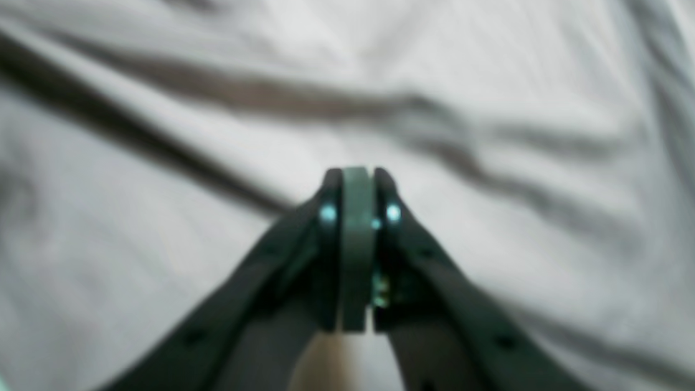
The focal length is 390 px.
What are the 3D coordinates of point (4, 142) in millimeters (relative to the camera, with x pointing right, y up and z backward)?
(-144, 22, -164)

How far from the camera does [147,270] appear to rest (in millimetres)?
162

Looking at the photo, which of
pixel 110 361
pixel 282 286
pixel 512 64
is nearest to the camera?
pixel 282 286

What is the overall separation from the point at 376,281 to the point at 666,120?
0.733ft

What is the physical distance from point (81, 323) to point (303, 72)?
144mm

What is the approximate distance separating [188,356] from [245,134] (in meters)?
0.135

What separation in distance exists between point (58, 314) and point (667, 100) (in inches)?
12.74

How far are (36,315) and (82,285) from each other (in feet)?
0.066

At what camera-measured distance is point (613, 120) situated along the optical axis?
0.217m

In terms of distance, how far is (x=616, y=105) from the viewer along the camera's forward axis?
218 mm

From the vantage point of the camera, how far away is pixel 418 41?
204 millimetres

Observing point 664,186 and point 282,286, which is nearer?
point 282,286

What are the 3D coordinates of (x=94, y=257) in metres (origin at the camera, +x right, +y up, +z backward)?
(-0.105, -0.026, -0.160)

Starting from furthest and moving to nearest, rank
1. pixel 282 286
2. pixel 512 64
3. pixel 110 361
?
pixel 512 64
pixel 110 361
pixel 282 286

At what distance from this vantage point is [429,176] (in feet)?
0.637

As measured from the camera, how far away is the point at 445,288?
73mm

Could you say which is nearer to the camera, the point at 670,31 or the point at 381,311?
the point at 381,311

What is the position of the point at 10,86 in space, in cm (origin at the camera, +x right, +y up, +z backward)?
(-14.5, 4.7, -16.9)

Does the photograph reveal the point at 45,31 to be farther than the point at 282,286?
Yes

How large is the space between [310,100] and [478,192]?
0.094 metres

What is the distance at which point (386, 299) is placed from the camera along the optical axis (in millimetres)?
97

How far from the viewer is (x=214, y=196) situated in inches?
6.81

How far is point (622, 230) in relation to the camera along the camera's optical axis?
207 mm
